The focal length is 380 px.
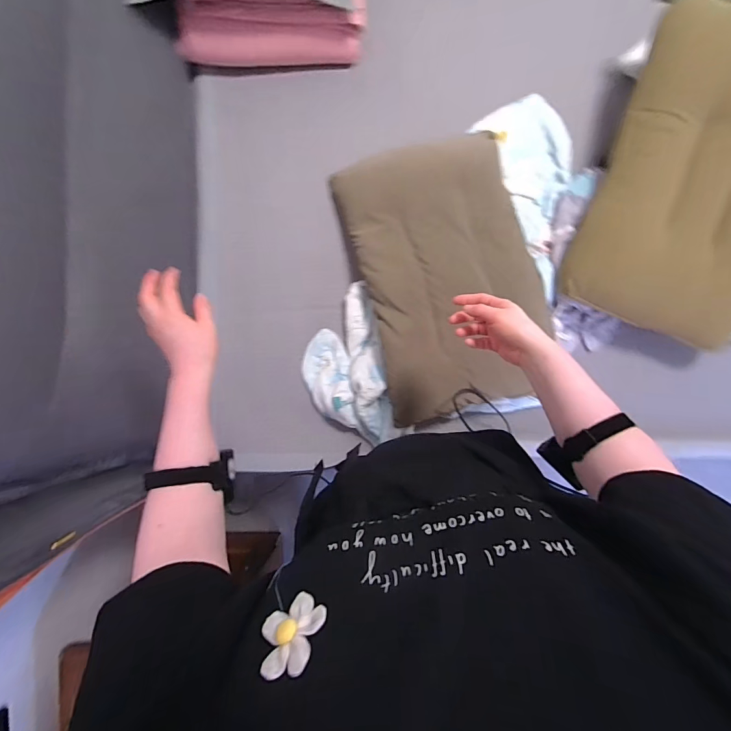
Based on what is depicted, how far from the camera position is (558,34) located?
3.531 ft

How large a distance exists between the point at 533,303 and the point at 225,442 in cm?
80.5

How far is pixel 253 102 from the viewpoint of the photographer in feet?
3.005

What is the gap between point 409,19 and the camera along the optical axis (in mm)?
1180

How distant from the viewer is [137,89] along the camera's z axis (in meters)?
0.888

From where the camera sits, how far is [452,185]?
0.876 meters

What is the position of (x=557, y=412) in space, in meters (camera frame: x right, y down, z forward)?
(0.242, 0.059, 0.480)

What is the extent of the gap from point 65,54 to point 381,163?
2.077ft

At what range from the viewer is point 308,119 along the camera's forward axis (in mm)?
1013

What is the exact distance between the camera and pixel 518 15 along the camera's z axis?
1100 mm

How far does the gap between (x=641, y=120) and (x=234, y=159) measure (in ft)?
2.968

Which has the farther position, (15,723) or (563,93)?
(563,93)

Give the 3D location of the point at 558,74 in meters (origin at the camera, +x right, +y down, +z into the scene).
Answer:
(0.566, -0.851, 1.120)

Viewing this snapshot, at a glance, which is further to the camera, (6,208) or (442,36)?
(442,36)

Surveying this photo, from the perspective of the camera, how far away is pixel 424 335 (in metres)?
0.845

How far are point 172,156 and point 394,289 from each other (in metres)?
0.702

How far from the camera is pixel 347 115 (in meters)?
1.114

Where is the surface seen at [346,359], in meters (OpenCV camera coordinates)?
(-0.048, -0.016, 0.983)

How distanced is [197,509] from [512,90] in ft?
4.741

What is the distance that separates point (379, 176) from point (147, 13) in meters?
0.639

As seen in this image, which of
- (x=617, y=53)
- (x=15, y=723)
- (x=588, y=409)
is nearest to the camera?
(x=588, y=409)

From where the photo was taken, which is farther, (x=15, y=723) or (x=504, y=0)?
(x=504, y=0)

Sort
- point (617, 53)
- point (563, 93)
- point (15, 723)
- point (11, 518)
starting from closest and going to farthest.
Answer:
point (11, 518), point (15, 723), point (617, 53), point (563, 93)
